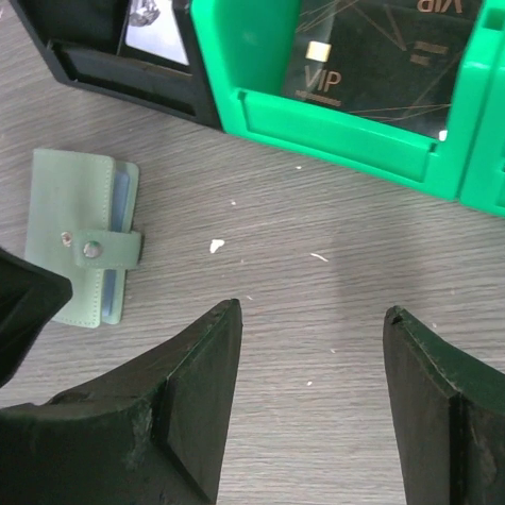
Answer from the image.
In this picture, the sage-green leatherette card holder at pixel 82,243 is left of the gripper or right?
Left
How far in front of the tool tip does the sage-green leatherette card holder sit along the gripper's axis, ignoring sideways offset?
Approx. 10.0 cm
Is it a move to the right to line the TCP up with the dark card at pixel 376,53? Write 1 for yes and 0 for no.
1
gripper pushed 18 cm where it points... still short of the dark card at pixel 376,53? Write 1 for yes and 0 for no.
0
